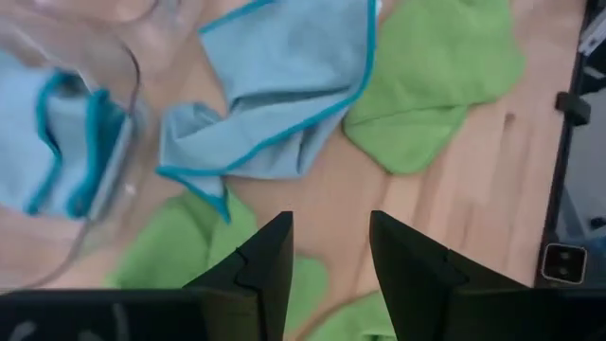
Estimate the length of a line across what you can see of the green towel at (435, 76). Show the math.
Actual size ≈ 14.6 cm
Edges: (385, 23), (467, 111)
Apparent size = sqrt((467 - 385)^2 + (111 - 23)^2) = 120 px
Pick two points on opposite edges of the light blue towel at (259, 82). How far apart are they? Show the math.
Actual size ≈ 16.5 cm
Edges: (203, 43), (331, 131)
Apparent size = sqrt((331 - 203)^2 + (131 - 43)^2) = 155 px
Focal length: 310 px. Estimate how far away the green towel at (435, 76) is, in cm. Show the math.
Distance from the camera = focal length * actual size / apparent size = 310 * 14.6 / 120 = 37.7 cm
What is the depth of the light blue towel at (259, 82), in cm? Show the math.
Distance from the camera = focal length * actual size / apparent size = 310 * 16.5 / 155 = 33.0 cm
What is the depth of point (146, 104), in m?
0.303
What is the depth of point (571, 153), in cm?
41.7
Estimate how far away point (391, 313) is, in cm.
8.8
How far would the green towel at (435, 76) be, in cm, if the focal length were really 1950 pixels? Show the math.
Distance from the camera = focal length * actual size / apparent size = 1950 * 14.6 / 120 = 237.2 cm
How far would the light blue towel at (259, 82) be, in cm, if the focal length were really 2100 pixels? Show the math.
Distance from the camera = focal length * actual size / apparent size = 2100 * 16.5 / 155 = 223.5 cm
